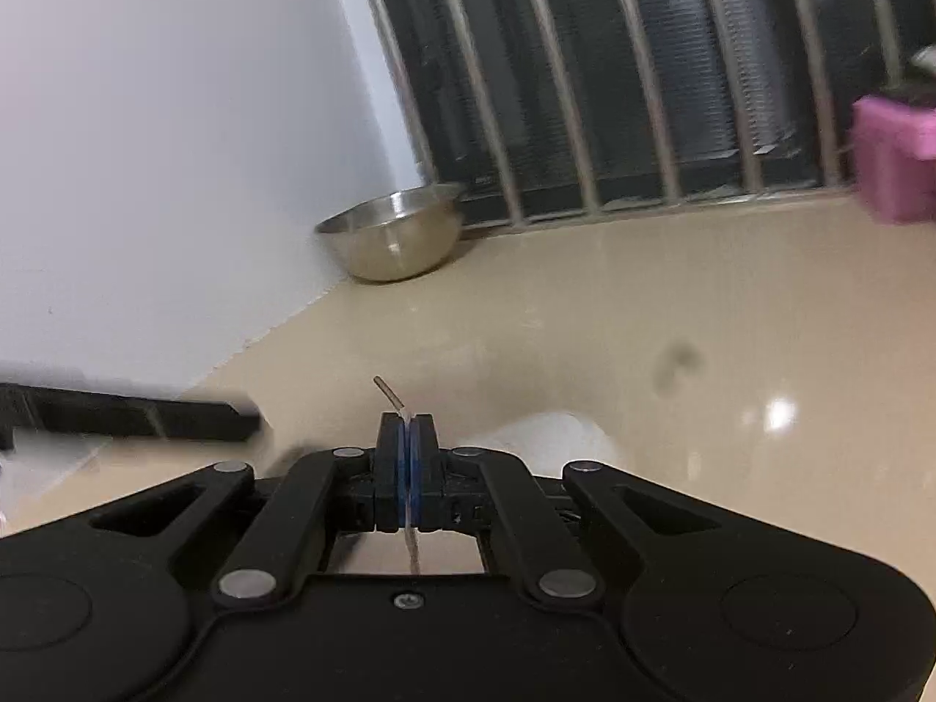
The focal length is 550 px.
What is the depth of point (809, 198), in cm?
60.1
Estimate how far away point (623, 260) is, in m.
0.607
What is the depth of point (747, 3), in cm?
59.1
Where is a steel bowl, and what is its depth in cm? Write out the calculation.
Pixel: (392, 243)
Opposite edges: (331, 256), (462, 218)
Span in pixels = sqrt((462 - 331)^2 + (256 - 218)^2) = 136 px
True span: about 20.4 cm
Depth = focal length * true span / span in pixels = 550 * 20.4 / 136 = 82.5 cm
